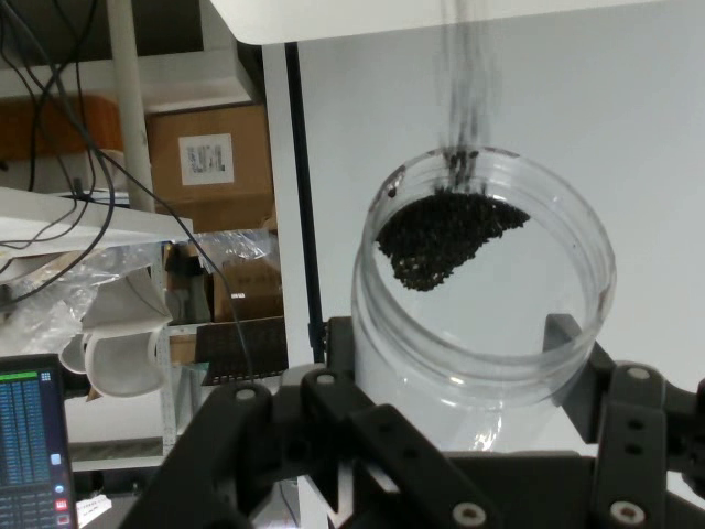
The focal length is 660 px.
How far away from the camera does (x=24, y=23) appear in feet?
2.160

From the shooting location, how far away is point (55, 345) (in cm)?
180.0

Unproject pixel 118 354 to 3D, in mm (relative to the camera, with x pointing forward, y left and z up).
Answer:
(2185, 764, -296)

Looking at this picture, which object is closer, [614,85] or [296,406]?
[296,406]

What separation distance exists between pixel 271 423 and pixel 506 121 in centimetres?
101.1

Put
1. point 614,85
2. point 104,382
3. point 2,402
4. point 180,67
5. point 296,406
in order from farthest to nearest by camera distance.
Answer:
point 104,382 → point 180,67 → point 614,85 → point 2,402 → point 296,406

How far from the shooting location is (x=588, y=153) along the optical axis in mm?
1063

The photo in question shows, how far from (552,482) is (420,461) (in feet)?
0.076

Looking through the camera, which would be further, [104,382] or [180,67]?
[104,382]

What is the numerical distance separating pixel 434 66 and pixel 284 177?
30.5 centimetres

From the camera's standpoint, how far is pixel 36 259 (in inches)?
53.13

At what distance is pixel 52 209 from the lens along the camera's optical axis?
805 millimetres

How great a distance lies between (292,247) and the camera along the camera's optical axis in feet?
3.673

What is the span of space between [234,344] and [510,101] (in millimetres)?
1045

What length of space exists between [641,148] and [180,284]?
2.346m

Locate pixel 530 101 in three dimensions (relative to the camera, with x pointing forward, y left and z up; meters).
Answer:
(1.069, -0.283, 0.258)

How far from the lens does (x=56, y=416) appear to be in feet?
3.039

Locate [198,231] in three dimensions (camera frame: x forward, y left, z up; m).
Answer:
(1.294, 0.299, 0.062)

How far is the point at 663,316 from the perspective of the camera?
1.064 m

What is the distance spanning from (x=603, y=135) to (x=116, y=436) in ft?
8.202

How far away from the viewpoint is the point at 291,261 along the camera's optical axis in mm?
1123

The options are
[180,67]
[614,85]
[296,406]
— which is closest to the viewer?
[296,406]

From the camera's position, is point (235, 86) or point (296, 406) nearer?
point (296, 406)
